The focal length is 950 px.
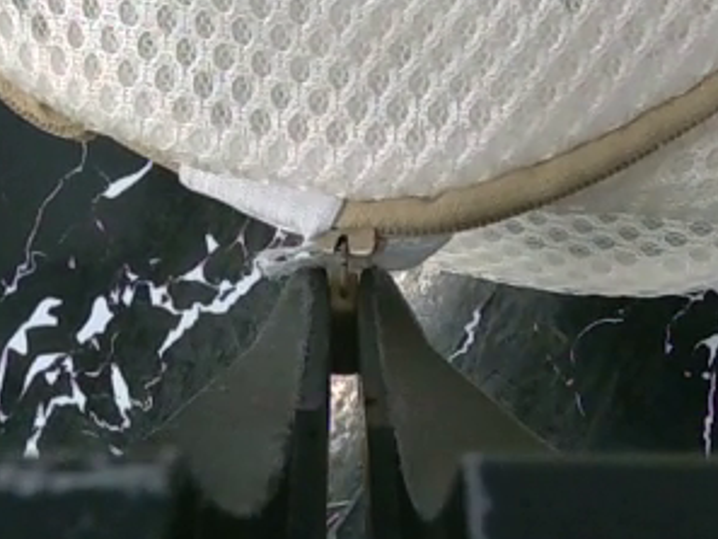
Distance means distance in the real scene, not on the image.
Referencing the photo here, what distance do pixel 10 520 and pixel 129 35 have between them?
0.317 feet

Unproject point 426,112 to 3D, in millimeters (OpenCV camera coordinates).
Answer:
(9, -20, 120)

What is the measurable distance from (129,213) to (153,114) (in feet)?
0.431

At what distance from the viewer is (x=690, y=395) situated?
19.2 centimetres

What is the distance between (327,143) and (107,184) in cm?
14.6

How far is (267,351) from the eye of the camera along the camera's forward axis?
10.9 centimetres

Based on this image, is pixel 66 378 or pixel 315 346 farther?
pixel 66 378

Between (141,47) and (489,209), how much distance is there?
0.164 ft

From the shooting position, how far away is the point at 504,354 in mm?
209

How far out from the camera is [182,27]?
0.119 meters

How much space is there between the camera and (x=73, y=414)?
0.855 ft

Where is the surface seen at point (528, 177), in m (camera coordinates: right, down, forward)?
(0.022, -0.012, 0.122)

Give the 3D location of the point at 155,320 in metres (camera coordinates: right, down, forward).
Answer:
(-0.053, 0.013, 0.249)

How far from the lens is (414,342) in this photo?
0.112 metres

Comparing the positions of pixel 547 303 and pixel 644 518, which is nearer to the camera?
pixel 644 518

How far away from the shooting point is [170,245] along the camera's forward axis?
24.7 centimetres

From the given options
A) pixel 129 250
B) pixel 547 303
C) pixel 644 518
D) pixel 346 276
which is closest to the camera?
pixel 644 518

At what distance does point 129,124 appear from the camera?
4.99 inches

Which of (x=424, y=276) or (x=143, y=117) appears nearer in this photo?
(x=143, y=117)

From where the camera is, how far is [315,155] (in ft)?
0.412

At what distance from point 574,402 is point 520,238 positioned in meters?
0.054

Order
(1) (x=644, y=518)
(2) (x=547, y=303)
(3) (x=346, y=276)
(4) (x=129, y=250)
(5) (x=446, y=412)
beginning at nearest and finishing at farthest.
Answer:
(1) (x=644, y=518) < (5) (x=446, y=412) < (3) (x=346, y=276) < (2) (x=547, y=303) < (4) (x=129, y=250)

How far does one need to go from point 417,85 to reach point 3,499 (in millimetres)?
92
